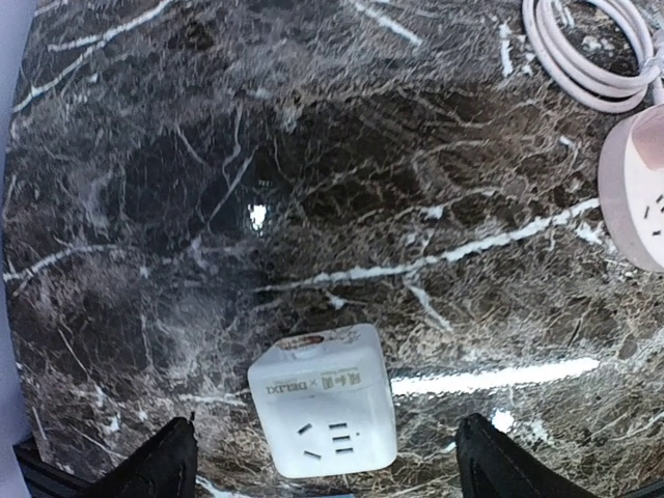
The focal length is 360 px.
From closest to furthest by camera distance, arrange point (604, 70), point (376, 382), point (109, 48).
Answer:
point (376, 382) < point (604, 70) < point (109, 48)

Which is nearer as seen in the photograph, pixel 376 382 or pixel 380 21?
pixel 376 382

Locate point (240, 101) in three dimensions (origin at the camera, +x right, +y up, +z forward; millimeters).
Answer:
(-50, 90, 198)

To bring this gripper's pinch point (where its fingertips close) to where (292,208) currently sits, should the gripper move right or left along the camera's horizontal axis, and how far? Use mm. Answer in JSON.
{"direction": "left", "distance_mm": 20}

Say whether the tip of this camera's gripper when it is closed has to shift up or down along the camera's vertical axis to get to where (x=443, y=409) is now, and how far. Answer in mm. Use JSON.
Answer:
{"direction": "down", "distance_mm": 37}

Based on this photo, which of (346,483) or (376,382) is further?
(346,483)

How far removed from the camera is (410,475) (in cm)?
18.6

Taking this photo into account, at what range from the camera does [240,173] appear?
7.83 inches

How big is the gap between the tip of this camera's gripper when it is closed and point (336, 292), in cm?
10.4

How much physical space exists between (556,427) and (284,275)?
0.196 meters

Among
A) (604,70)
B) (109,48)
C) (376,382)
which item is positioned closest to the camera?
(376,382)

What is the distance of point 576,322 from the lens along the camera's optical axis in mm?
170

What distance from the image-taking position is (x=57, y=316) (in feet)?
0.741

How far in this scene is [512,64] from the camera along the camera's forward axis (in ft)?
0.567

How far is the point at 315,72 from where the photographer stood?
0.627 ft

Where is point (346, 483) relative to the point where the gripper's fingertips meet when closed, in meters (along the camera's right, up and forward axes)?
(0.012, -0.094, 0.100)

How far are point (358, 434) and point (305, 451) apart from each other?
25mm

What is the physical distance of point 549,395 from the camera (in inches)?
6.79

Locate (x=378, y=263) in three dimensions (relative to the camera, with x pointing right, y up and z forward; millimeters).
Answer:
(29, -7, 188)

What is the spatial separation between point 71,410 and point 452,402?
0.967 ft

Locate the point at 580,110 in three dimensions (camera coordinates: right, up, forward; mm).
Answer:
(157, 85, 167)

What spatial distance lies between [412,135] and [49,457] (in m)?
0.420

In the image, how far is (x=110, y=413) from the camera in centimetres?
21.9

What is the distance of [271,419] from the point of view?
5.45 inches

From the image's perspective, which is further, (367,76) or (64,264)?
(64,264)

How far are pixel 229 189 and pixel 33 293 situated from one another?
0.676ft

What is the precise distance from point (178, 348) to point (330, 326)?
98mm
